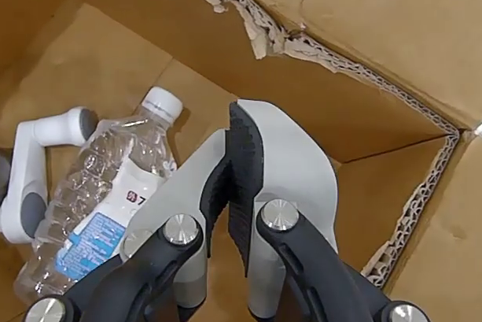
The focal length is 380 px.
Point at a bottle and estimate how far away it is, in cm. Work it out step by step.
Location: (125, 160)
Edges: (26, 302), (173, 94)
Span in the image = √((173 - 26)² + (302 - 94)²) = 255 px
Real span ≈ 17.7 cm
Distance = focal length · real span / span in the image = 380 · 17.7 / 255 = 26.4 cm
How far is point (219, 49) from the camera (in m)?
0.256
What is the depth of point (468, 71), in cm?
16.0
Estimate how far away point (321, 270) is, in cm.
7.4
